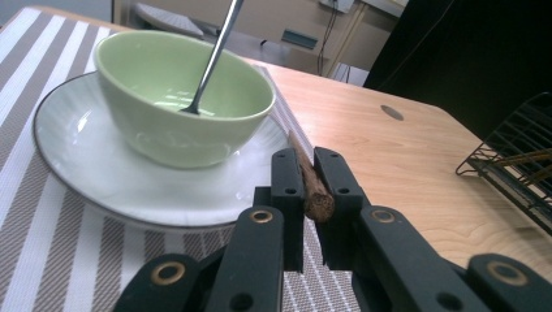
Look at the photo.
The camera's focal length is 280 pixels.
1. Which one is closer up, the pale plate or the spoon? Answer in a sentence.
In this photo, of the pale plate and the spoon, the one closer to the camera is the pale plate.
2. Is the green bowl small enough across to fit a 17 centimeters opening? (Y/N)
Y.
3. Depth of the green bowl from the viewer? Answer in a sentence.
From where the picture was taken, the green bowl is about 22.4 centimeters away.
